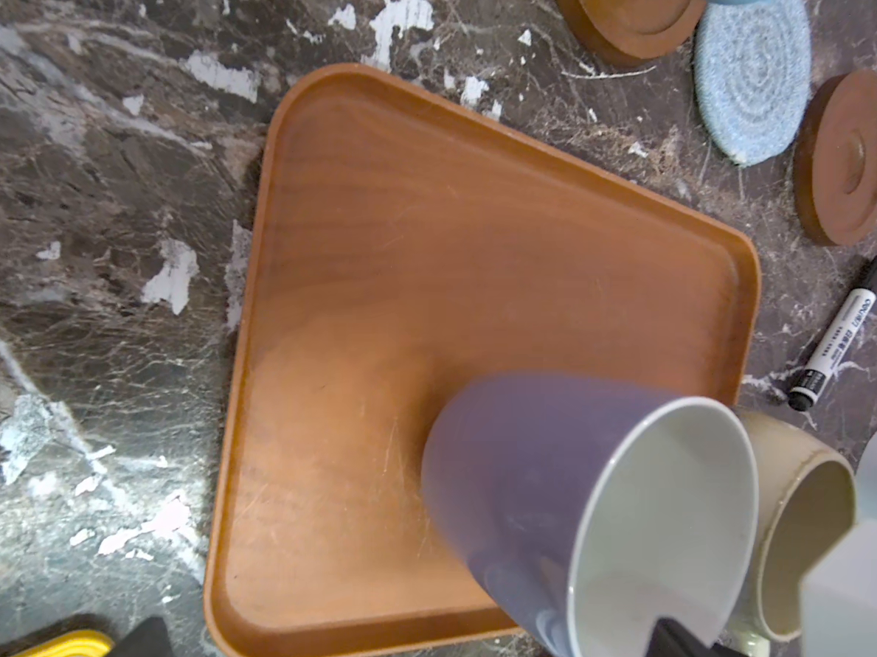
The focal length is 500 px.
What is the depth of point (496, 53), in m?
0.219
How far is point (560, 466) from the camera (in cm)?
13.9
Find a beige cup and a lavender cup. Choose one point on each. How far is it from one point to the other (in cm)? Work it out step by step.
Beige cup: at (804, 520), depth ≈ 25.0 cm
Lavender cup: at (542, 506), depth ≈ 13.9 cm
Gap across the image ≈ 16.8 cm
Depth gap = 25.0 - 13.9 = 11.1 cm
Distance = √(gap across the image² + depth gap²) = √(16.8² + 11.1²) = 20.1 cm
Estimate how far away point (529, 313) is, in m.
0.244
